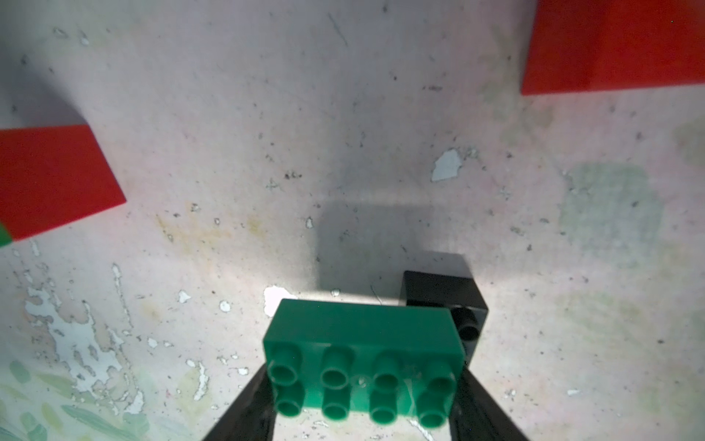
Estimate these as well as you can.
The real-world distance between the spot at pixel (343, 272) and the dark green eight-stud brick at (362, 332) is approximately 0.039 metres.
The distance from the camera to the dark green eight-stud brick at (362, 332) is 0.081 metres.
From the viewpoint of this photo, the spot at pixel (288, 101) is 0.093 metres away.
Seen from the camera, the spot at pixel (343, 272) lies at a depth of 0.118 metres.
